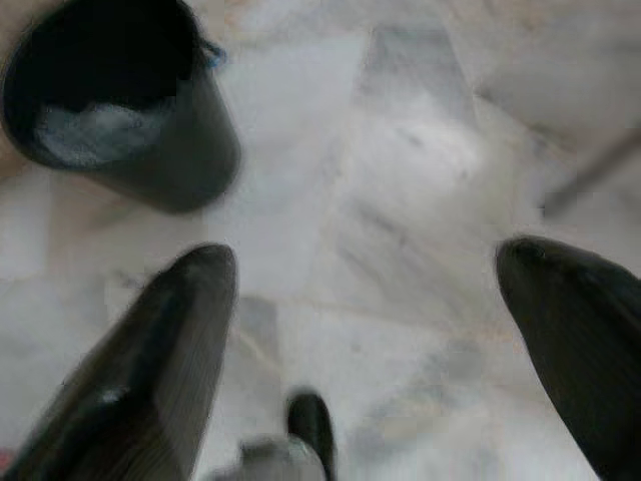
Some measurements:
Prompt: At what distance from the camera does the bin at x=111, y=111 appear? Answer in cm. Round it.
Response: ~74 centimetres

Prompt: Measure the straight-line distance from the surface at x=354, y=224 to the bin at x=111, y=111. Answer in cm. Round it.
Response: ~49 centimetres

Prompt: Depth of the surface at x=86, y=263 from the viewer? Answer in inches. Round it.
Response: ~32 inches

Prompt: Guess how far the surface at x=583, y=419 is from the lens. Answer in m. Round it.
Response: ~0.07 metres

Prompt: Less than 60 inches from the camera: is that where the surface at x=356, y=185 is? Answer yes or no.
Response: yes

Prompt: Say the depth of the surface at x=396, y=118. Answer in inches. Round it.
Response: ~31 inches

